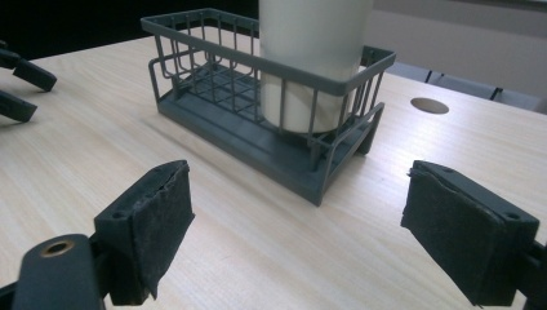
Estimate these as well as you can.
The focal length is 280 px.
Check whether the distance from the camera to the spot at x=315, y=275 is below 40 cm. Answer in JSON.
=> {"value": true}
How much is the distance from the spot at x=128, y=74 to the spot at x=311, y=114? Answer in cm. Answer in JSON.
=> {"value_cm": 34.8}
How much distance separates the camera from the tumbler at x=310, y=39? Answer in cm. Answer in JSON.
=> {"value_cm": 17.9}
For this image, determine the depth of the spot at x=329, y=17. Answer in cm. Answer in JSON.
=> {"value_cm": 17.1}
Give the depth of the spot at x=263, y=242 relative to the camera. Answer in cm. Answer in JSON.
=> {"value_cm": 19.8}
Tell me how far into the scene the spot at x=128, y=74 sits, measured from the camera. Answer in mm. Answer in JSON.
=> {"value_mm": 425}
